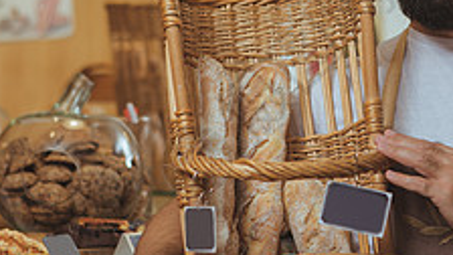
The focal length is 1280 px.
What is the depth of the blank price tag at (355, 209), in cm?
147.0
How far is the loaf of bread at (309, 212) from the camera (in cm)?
162.8
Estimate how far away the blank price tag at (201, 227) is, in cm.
152.0
